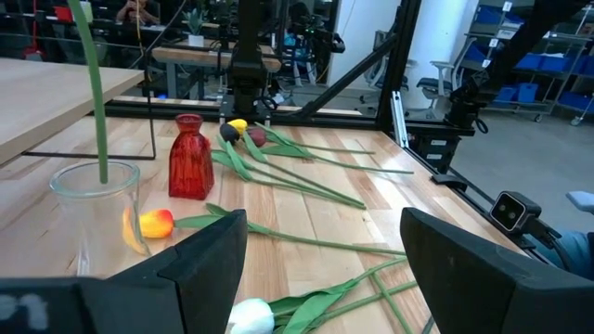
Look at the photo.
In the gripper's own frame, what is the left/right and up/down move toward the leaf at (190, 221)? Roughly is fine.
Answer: Left 146 mm, then down 132 mm.
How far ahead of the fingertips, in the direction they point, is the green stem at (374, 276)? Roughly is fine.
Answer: 177 mm.
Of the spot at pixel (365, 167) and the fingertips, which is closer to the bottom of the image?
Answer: The fingertips.
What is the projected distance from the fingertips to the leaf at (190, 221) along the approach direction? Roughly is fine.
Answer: 232 mm.
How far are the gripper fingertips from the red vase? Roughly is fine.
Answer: 340 mm.
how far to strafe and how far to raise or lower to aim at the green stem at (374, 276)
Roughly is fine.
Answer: Right 73 mm, then down 171 mm.
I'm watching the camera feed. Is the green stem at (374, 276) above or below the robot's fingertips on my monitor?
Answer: Below.
